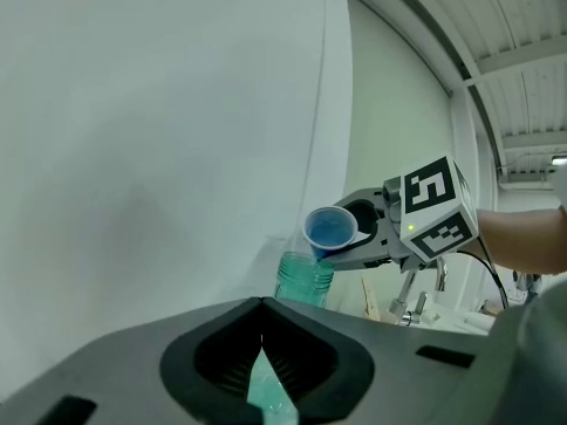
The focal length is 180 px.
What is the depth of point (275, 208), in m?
0.302
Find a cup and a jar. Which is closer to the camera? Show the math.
Cup: pixel (330, 228), depth ≈ 26.3 cm
Jar: pixel (304, 279), depth ≈ 17.6 cm
Compare the depths: 17.6 < 26.3
Closer: jar
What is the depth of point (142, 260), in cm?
24.1
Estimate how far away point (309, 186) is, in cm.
31.9
